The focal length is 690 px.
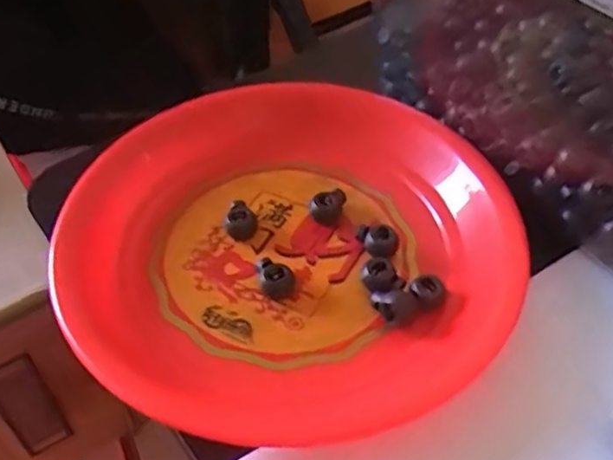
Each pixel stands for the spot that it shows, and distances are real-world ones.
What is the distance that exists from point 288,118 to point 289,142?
1.8 centimetres

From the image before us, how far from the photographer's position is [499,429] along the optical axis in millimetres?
284

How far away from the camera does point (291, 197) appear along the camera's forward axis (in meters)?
0.393

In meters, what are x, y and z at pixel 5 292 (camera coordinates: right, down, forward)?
(-0.196, 0.041, 0.446)

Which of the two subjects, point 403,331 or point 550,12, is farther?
point 550,12

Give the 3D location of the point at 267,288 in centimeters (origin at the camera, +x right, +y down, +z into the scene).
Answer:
(-1.9, 2.9, 34.3)

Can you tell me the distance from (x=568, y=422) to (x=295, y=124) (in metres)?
0.235

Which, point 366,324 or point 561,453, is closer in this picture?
point 561,453

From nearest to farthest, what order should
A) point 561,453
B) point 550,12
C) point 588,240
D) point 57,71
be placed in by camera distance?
1. point 561,453
2. point 588,240
3. point 550,12
4. point 57,71

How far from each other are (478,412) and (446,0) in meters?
0.279

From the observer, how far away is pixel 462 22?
439 mm

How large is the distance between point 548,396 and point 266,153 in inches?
8.87

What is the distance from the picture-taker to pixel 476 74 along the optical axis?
391 millimetres

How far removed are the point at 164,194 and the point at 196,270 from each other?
67mm

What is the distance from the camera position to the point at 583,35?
39.6 centimetres

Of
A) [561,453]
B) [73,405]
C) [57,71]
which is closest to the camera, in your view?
[561,453]

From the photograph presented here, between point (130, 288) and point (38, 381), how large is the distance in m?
0.209

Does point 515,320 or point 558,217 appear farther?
point 558,217

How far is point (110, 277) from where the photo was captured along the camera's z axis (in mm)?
341

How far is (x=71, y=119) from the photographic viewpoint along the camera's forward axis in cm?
85.1

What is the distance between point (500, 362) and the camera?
298 mm

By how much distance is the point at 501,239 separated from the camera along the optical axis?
345 millimetres

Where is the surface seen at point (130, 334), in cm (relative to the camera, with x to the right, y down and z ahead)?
(-8.2, 4.9, 31.8)
